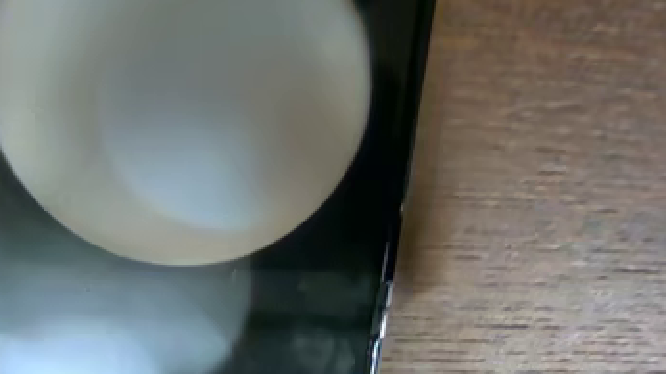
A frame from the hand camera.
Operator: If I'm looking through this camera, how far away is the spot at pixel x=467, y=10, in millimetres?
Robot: The camera is 97 millimetres from the spot at pixel x=467, y=10.
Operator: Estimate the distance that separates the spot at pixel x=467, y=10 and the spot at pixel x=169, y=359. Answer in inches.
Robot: Around 3.0 inches.
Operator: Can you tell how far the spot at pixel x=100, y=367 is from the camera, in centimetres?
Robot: Maybe 10.9 centimetres.
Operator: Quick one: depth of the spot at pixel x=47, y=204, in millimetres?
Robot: It's about 97 millimetres away.
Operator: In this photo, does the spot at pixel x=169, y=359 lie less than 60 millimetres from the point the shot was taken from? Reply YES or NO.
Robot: NO
